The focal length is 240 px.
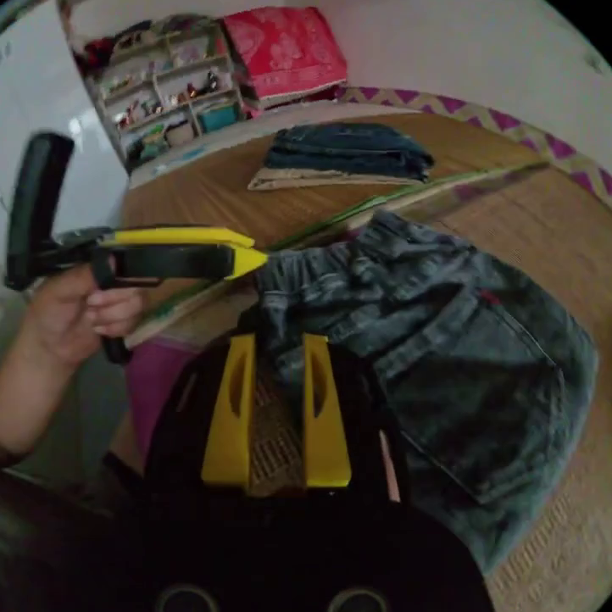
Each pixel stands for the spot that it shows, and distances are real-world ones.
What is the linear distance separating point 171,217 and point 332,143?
507mm

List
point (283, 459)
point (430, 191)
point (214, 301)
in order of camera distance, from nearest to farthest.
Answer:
point (283, 459), point (214, 301), point (430, 191)

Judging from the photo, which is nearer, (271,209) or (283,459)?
(283,459)

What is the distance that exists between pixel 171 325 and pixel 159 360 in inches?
2.57

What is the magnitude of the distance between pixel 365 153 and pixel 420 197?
172mm

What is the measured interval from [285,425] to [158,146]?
296.8 cm

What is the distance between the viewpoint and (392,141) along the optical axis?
0.54m

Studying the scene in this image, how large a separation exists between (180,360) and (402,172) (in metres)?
0.64

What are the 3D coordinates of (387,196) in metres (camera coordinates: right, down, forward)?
(0.188, -0.252, 0.512)

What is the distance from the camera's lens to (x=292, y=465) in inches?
8.19

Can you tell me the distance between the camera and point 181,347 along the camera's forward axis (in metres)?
0.33

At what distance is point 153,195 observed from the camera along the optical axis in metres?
0.88

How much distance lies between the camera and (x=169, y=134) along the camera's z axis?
2.04m

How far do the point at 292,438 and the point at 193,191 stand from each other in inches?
34.06

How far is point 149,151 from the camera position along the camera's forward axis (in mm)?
1907

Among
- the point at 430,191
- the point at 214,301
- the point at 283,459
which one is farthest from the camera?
the point at 430,191

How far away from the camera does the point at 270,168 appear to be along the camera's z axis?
0.61m

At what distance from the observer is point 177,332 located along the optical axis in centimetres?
34.6

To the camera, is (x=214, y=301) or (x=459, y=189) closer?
(x=214, y=301)

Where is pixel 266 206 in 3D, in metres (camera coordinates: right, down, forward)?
(-0.091, -0.244, 0.560)

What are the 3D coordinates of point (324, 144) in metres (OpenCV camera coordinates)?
(0.056, -0.429, 0.570)

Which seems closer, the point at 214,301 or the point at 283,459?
the point at 283,459

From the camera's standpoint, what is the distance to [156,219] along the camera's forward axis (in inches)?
26.04
